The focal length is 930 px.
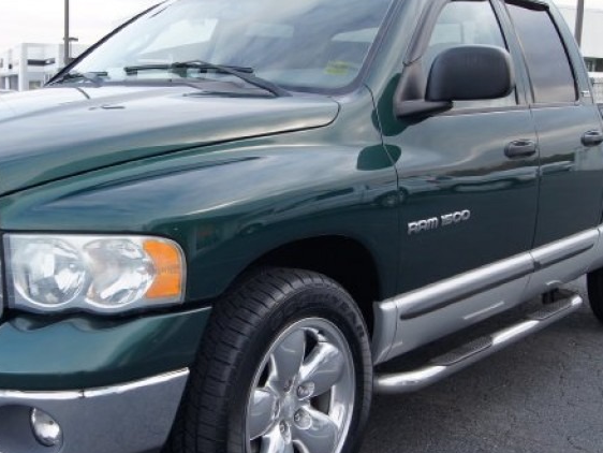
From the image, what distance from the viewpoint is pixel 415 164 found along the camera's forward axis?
11.0 ft

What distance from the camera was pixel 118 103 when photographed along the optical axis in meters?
3.14

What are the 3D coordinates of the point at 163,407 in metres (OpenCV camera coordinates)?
(-0.37, 0.48, 2.44)

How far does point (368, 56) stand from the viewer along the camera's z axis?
3463 millimetres

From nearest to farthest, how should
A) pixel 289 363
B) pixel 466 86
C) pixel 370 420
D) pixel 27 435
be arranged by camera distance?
pixel 27 435 → pixel 289 363 → pixel 466 86 → pixel 370 420

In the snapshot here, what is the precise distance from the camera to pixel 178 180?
2.57 m

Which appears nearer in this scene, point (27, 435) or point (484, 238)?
point (27, 435)

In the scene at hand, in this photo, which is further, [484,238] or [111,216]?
[484,238]

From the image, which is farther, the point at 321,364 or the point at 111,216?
the point at 321,364

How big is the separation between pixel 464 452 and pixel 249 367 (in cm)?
144

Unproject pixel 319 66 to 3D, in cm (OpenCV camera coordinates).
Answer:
(6, -60, 352)

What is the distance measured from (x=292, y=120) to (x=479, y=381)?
7.08 ft

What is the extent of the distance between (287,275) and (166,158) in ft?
1.70

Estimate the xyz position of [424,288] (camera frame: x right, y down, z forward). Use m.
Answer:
(0.45, 0.23, 3.46)

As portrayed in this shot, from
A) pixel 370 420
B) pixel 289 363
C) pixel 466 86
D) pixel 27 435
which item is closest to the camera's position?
pixel 27 435

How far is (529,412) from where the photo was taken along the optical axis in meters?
4.23

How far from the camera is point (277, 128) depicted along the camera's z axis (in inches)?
117

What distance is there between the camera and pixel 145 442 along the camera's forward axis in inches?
96.0

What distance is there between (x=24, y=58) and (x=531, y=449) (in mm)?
23931

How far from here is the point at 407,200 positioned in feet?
10.7

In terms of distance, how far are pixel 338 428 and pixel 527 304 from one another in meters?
3.28

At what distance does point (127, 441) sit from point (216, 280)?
50 cm

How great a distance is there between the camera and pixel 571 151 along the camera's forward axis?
14.5 feet
